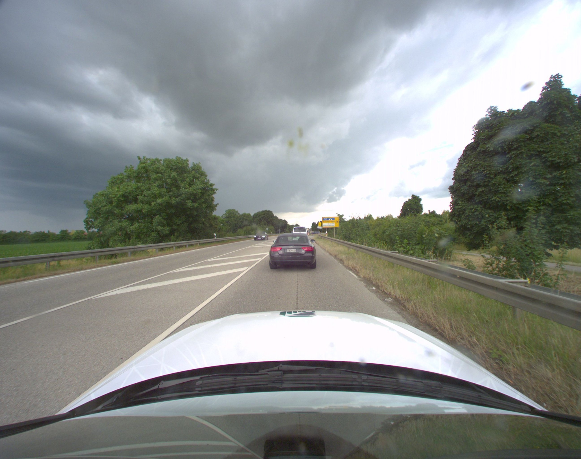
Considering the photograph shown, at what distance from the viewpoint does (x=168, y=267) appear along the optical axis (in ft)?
30.5

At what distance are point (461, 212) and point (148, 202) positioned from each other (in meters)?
22.8

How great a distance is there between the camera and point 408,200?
36.9 metres

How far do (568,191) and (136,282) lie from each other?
569 inches

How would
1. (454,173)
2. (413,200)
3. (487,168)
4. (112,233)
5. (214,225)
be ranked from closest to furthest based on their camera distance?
(487,168)
(454,173)
(112,233)
(214,225)
(413,200)

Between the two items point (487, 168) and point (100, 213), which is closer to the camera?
point (487, 168)

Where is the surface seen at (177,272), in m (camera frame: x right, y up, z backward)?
(-4.34, -1.61, -8.08)

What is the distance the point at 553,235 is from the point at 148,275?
14.2m

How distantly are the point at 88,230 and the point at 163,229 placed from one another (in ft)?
29.3

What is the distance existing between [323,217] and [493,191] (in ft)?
74.4

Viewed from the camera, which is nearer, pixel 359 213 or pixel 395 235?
pixel 395 235

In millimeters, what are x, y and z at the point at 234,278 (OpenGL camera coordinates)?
(-1956, -1588, -7022)

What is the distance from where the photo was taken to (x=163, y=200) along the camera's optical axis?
1932cm

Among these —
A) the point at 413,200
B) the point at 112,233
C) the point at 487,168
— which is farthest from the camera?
the point at 413,200

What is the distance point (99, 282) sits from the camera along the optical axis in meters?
6.54

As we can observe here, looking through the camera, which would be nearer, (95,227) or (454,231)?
(454,231)

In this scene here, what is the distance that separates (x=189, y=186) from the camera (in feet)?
73.2

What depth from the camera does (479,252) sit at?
575cm

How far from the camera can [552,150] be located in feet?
25.8

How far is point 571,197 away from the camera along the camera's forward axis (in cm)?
747

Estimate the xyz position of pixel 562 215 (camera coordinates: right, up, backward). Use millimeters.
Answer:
(9220, 420, -7473)

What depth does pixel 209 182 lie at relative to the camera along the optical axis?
935 inches

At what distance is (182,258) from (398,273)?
439 inches
